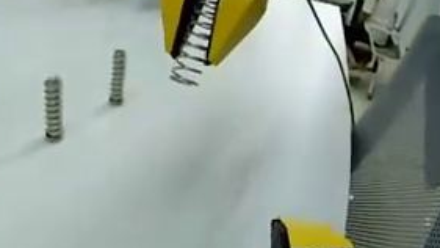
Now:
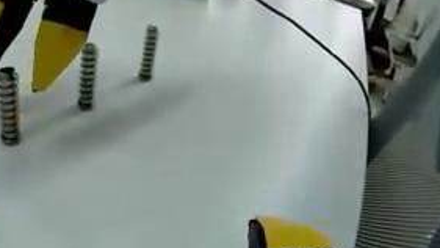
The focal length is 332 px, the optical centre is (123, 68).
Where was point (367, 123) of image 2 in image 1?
[349, 127]
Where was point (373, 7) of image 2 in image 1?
[351, 2]
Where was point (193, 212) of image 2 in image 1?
[169, 242]
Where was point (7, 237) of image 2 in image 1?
out of view
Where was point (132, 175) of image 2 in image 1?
[105, 206]
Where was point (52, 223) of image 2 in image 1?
out of view
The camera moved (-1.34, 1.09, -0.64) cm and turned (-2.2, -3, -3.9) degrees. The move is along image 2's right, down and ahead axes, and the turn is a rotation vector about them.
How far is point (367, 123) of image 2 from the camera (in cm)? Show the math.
In image 1: (349, 127)
Lens distortion: too large to triangulate
Estimated depth ≈ 31.4 cm
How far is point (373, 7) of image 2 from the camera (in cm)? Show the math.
In image 1: (351, 2)
Lens distortion: too large to triangulate
Estimated depth ≈ 231.7 cm
